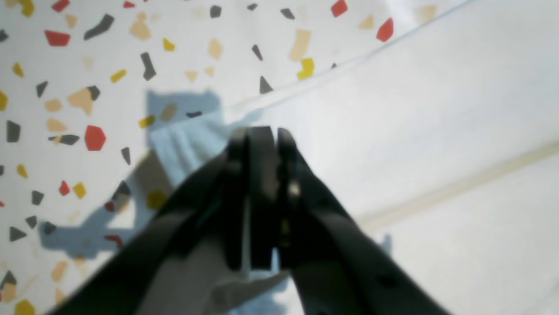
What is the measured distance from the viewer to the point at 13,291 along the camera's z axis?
178 mm

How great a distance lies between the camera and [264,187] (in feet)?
0.32

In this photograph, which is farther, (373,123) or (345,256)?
(373,123)

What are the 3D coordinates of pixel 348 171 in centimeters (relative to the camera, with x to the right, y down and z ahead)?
(3.6, 0.7, 17.8)

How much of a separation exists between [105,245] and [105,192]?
30 mm

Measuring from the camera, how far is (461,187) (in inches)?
6.92

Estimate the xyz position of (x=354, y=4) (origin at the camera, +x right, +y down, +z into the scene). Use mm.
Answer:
(39, -80, 181)

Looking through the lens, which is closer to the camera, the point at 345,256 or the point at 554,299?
the point at 345,256

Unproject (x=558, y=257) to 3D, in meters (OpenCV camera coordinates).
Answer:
(0.140, 0.051, 0.172)

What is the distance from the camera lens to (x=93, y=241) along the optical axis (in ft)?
0.59

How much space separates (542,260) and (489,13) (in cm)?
12.8

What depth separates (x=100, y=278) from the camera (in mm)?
61

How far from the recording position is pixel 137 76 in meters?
0.18

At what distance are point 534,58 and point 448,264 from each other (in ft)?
0.37

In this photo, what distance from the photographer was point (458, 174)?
0.18 meters

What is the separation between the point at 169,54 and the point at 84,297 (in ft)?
0.51

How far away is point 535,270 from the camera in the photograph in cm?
17.3

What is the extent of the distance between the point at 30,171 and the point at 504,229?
0.26m

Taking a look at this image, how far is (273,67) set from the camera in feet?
0.60

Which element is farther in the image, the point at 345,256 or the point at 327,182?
the point at 327,182

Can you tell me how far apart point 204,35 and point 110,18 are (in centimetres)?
5.4
